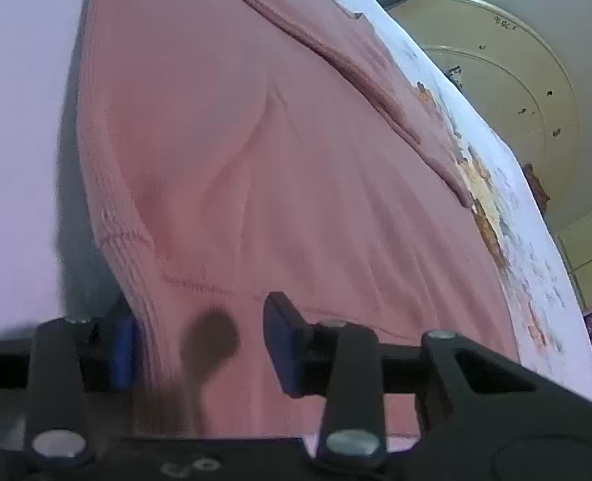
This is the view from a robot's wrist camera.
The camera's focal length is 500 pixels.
Prompt: Measure the straight-line distance from the cream footboard at (x=512, y=91) to point (x=363, y=405).
[A] 112.2 centimetres
[B] 237.3 centimetres
[C] 1061.3 centimetres
[D] 501.9 centimetres
Response: B

Prompt: What's the camera depth reading for the cream footboard at (x=512, y=91)?
[A] 145.6 centimetres
[B] 210.3 centimetres
Response: B

Prompt: Estimate the camera's range to point (x=572, y=474).
[A] 5.8 centimetres
[B] 3.3 centimetres
Response: A

